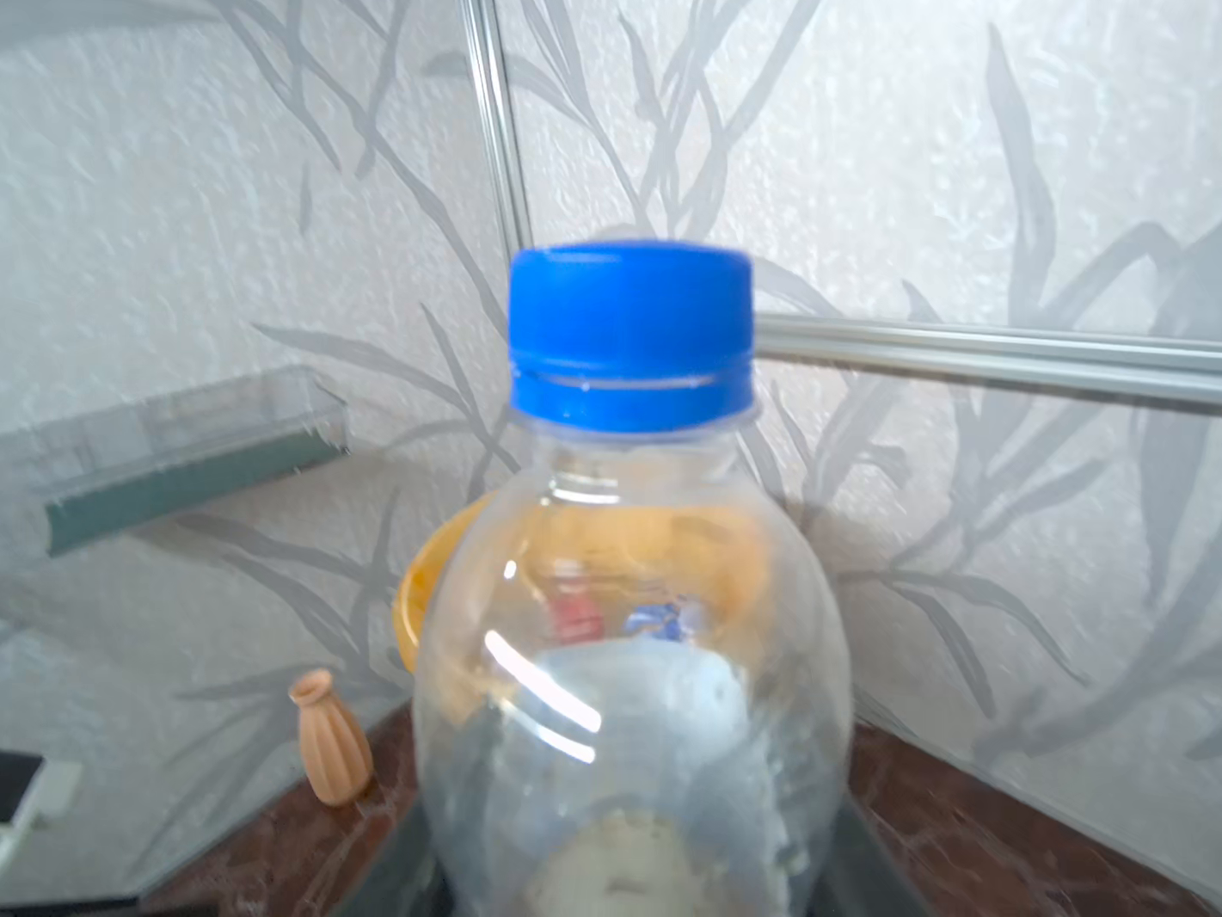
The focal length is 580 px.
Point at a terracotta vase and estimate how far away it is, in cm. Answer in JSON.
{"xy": [338, 760], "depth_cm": 57.7}
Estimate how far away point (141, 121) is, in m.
0.533
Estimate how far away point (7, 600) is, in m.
0.516
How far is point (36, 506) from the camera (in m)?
0.501
